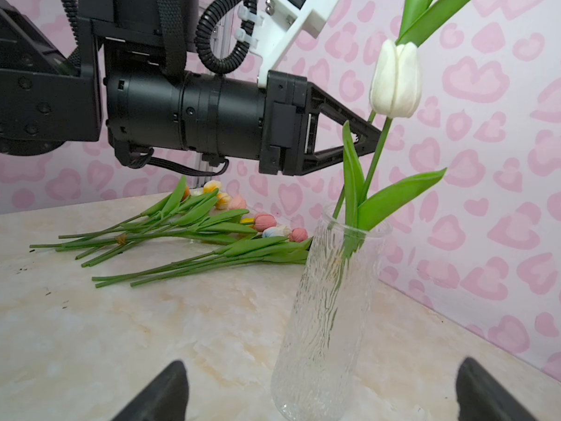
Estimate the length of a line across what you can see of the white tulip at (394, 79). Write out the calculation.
Real size: about 3.2 cm
Endpoints: (373, 76), (421, 83)
Apparent size = sqrt((421 - 373)^2 + (83 - 76)^2) = 49 px
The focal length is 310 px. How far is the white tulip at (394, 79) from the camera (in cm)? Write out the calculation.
Depth = focal length * real size / apparent size = 310 * 3.2 / 49 = 20.2 cm
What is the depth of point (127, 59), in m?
0.216
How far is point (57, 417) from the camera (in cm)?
26.2
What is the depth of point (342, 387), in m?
0.305
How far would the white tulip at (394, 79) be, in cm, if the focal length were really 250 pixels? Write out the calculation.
Depth = focal length * real size / apparent size = 250 * 3.2 / 49 = 16.3 cm
